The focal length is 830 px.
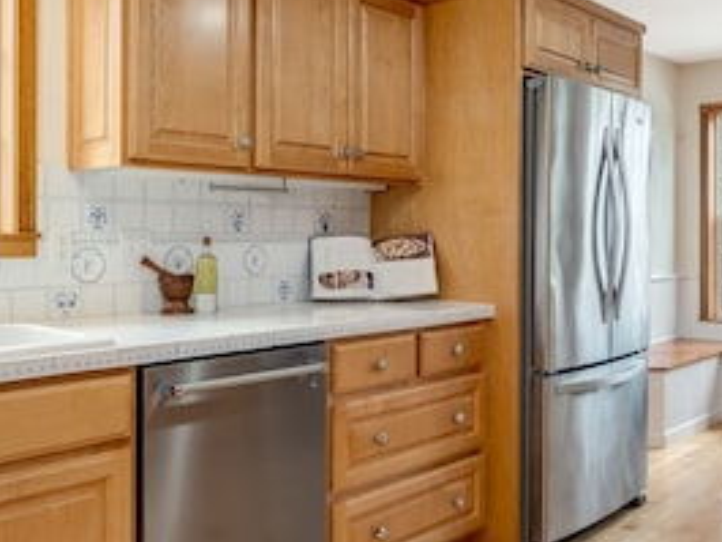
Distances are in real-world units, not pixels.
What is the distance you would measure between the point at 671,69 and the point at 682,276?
1.40 metres

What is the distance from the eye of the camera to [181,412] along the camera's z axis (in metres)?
2.07

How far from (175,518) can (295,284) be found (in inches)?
52.3

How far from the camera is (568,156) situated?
10.1 feet

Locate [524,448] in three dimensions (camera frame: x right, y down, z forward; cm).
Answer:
(61, 65, 305)

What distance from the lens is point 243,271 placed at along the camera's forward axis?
10.1 feet

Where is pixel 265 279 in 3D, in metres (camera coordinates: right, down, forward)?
(-0.35, 0.03, 3.15)

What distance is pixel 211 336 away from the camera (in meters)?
2.14

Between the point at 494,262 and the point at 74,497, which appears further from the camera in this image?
the point at 494,262

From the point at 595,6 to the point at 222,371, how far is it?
7.35ft

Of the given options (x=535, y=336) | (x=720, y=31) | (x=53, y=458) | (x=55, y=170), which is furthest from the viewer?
(x=720, y=31)

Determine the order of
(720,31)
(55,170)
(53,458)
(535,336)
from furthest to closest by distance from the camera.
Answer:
1. (720,31)
2. (535,336)
3. (55,170)
4. (53,458)

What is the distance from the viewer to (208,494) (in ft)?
7.04

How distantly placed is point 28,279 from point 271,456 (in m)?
0.89

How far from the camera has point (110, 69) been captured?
7.89 ft

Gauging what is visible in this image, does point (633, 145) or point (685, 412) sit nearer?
point (633, 145)

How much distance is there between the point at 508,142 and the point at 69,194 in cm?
152

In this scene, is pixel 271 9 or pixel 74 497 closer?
pixel 74 497

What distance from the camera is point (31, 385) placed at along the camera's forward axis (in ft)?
5.96

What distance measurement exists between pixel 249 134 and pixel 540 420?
1.47 metres

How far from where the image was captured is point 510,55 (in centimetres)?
301

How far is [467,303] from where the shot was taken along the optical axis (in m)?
3.09

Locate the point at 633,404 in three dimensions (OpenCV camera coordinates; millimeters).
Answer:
(1171, 569, 3514)
